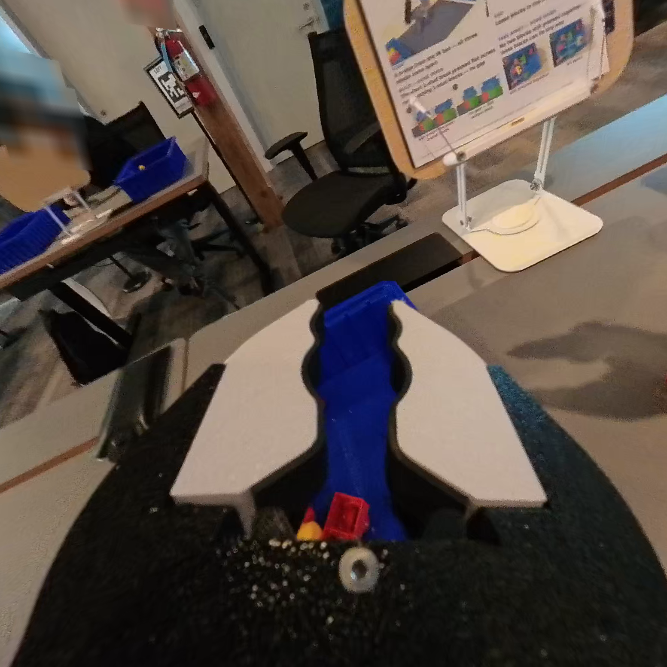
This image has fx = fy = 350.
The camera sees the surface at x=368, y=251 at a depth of 0.676m.
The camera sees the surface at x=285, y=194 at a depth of 3.047m.
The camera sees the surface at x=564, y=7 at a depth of 0.392m.
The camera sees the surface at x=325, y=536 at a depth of 0.330m.
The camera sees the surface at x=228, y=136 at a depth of 2.207m.
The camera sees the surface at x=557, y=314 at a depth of 0.423m.
